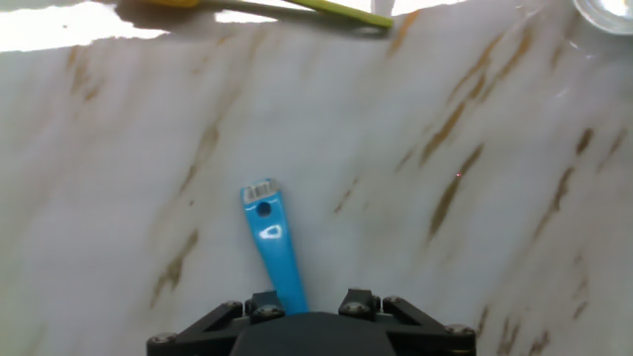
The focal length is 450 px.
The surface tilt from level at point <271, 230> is 14 deg.
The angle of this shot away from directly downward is 6 deg.
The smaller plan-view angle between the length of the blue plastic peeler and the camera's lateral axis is 72 deg.
